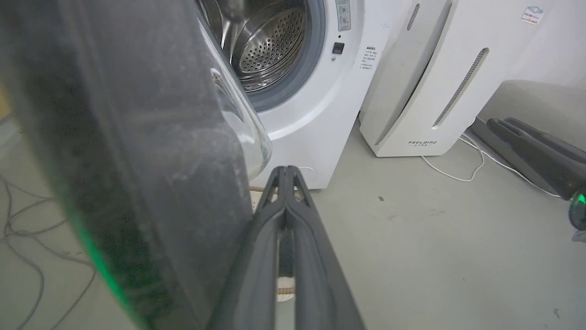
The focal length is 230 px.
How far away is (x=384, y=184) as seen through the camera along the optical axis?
0.878m

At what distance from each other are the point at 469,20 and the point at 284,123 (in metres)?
0.603

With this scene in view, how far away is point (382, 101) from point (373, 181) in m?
0.334

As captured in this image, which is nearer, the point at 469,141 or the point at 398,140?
the point at 398,140

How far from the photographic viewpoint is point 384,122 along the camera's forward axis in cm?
91.7

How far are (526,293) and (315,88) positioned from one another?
2.807 ft

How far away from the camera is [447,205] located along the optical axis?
835mm

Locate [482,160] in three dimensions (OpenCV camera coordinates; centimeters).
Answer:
(95.5, 1.2, 108.2)

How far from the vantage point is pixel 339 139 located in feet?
2.058

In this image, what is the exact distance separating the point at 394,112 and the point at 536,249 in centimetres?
69.5

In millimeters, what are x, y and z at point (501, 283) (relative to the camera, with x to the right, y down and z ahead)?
(627, 371, 625)

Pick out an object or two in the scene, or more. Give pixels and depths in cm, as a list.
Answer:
- white appliance (435, 83): 73.4 cm

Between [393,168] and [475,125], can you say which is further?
[475,125]

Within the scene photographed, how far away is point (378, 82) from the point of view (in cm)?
100.5

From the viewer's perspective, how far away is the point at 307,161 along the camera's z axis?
0.666 m

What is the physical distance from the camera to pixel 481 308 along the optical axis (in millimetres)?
567

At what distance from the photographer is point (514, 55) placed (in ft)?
2.304

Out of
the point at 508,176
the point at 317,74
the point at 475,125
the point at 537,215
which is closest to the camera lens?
the point at 317,74
